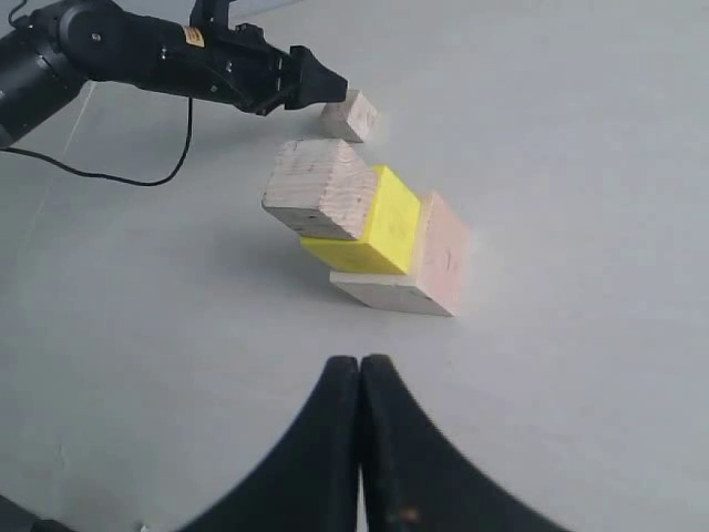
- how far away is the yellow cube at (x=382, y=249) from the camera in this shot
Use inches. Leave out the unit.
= 14.6
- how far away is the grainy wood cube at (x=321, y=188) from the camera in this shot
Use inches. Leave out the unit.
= 12.9
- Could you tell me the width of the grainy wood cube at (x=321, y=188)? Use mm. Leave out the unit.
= 66
